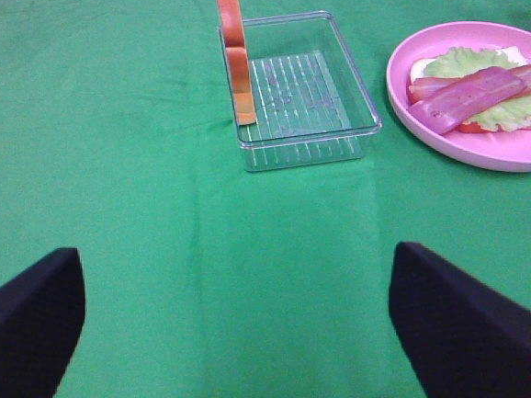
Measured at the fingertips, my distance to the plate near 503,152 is 41 centimeters.
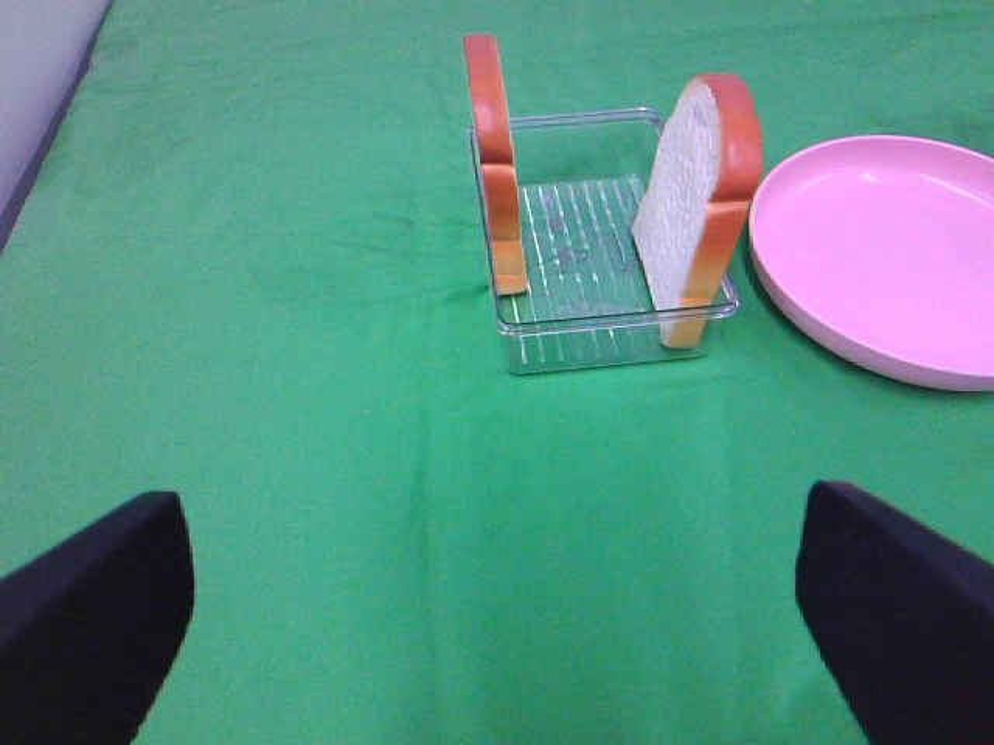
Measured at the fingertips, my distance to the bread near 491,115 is 32 centimeters.
